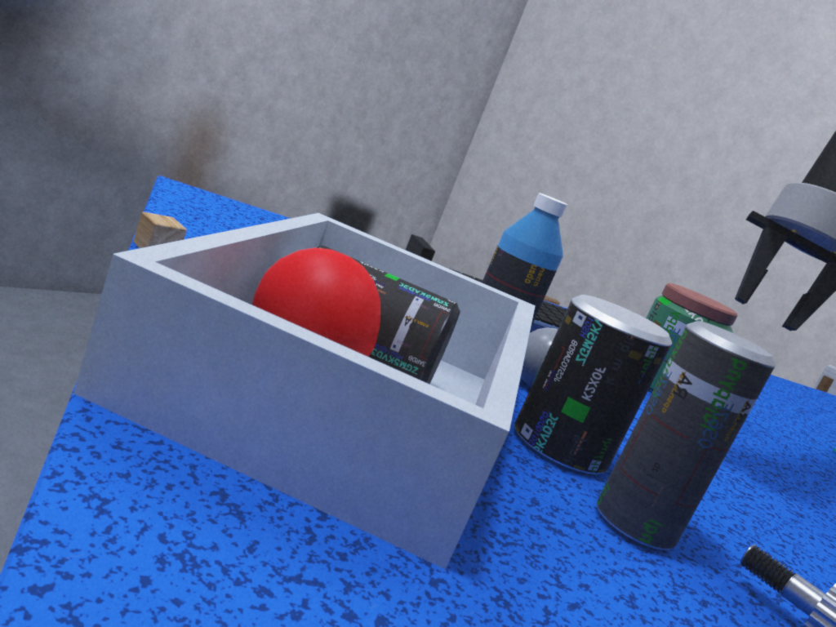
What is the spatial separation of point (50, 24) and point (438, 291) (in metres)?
2.201

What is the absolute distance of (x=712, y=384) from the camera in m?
0.414

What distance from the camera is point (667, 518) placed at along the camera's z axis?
435mm

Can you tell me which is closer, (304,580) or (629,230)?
(304,580)

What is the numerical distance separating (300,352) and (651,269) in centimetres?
300.3

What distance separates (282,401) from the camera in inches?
13.54

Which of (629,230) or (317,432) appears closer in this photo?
(317,432)

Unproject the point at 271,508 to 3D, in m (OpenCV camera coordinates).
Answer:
(-0.067, 0.089, 0.338)

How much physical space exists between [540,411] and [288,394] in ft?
0.744

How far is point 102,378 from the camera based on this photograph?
36.0 centimetres

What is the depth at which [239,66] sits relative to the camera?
276.3 centimetres

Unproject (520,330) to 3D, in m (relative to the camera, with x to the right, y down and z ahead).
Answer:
(0.071, 0.012, 0.513)

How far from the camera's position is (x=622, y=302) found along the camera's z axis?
10.578ft

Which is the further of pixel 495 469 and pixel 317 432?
pixel 495 469

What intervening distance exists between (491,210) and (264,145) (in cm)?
123.4

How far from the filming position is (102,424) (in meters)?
0.349

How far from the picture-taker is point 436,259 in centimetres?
393.0

